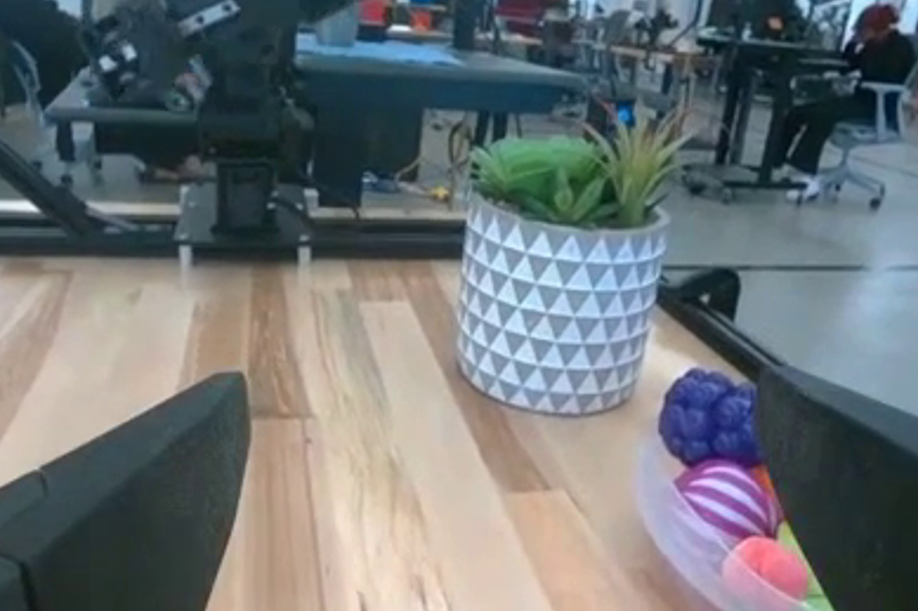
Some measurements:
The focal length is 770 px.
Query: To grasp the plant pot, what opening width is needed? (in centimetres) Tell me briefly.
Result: Best guess: 11.9 centimetres.
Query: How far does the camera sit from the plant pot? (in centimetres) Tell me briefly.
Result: That's 45.7 centimetres.
